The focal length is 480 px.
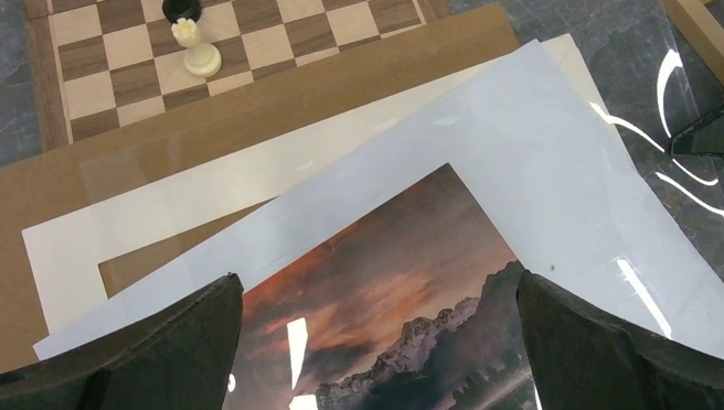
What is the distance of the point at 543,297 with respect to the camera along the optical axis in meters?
0.124

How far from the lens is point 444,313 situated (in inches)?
11.09

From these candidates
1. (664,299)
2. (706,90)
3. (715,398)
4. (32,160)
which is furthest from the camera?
(706,90)

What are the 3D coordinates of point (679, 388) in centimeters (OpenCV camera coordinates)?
(4.7, 2.7, 6.6)

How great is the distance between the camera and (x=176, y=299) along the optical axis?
0.288m

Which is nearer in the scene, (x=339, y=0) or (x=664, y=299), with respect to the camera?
(x=664, y=299)

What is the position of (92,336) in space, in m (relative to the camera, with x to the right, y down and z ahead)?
(-0.158, 0.078, 0.284)

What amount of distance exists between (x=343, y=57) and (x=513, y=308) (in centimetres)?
19.8

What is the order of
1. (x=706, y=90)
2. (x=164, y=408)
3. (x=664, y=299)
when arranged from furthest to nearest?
(x=706, y=90), (x=664, y=299), (x=164, y=408)

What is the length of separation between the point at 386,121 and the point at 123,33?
0.644 ft

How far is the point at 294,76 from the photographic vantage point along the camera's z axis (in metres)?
0.327

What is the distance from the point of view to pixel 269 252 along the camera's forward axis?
294 millimetres

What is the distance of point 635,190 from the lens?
299mm

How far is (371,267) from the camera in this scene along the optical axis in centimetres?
29.0

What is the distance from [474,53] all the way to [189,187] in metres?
0.207

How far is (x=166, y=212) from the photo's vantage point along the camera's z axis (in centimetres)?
30.3

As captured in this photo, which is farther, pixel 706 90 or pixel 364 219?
pixel 706 90

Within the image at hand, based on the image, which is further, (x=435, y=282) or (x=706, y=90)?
(x=706, y=90)

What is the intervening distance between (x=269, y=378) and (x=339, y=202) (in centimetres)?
11.3

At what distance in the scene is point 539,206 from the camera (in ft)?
0.975

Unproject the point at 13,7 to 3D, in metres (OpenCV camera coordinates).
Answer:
(-0.268, -0.152, 0.389)

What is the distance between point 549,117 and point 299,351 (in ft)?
0.715

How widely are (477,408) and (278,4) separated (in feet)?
0.984
